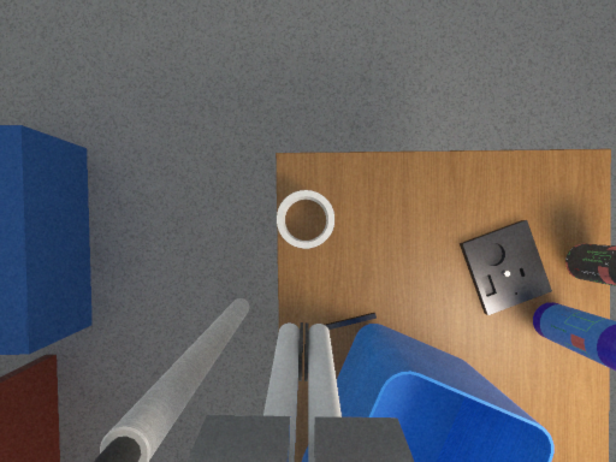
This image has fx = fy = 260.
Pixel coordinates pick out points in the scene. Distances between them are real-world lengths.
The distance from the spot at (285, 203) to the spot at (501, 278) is 41.0 cm.
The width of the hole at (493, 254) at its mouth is 4.2 cm.
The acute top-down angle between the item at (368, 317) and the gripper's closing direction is 15 degrees.
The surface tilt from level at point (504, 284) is 0 degrees.
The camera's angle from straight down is 1 degree.
